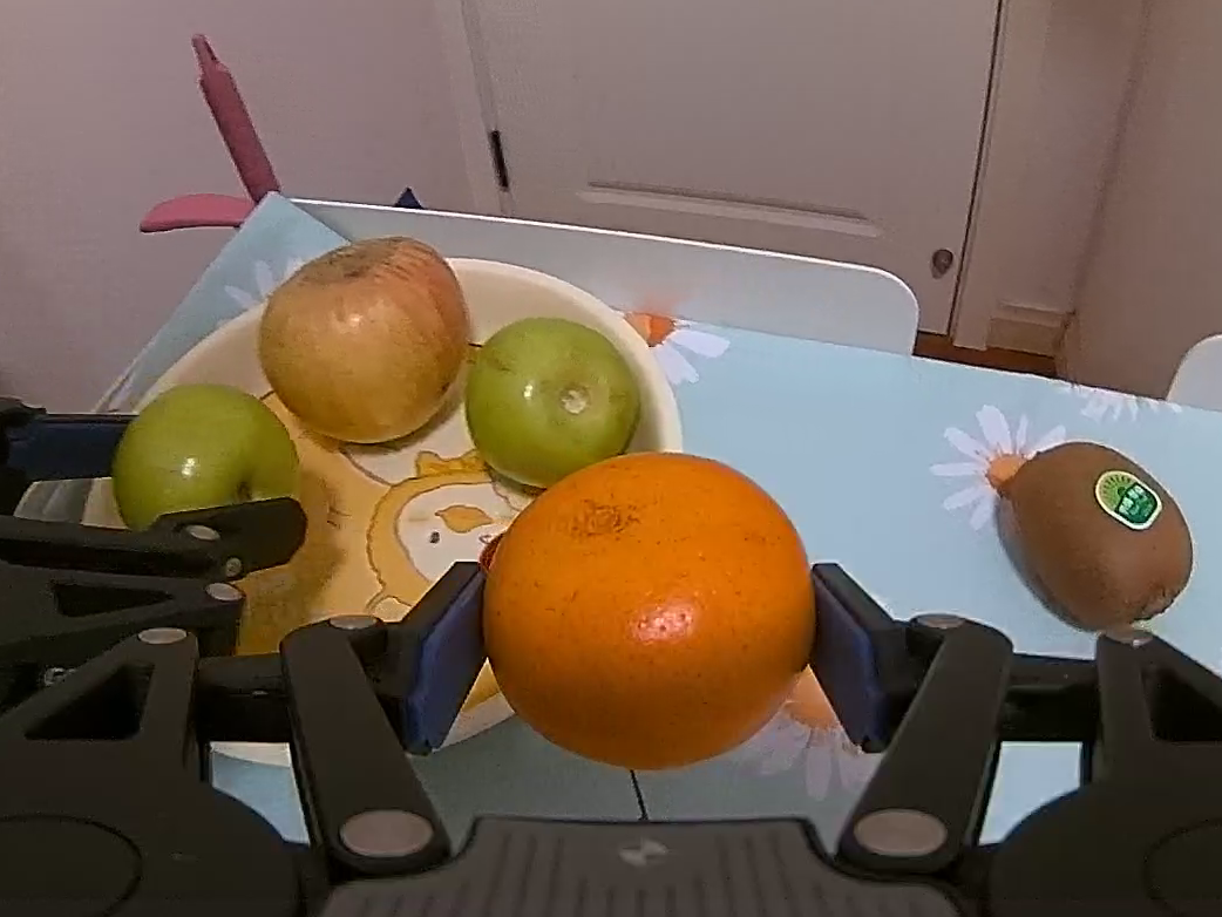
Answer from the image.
(1) On the screen, to get to the green apple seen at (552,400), which vertical direction does the orange seen at (650,617) need to take?
Solution: up
(2) The orange seen at (650,617) narrower than 4 inches? Reply YES or NO.
Solution: YES
(3) If the robot picked up the green apple, which horizontal direction would it need to carry it to reach the kiwi?
Solution: right
(4) Which way, left or right, should the kiwi be dragged across the image to reach the orange seen at (650,617)?
Solution: left
(5) The orange seen at (650,617) is fixed in place. Closer to the camera or farther from it: which way does the green apple have to go to reach it?
Solution: closer
(6) Toward the orange seen at (650,617): does the kiwi go closer to the camera or farther from the camera?
Solution: closer
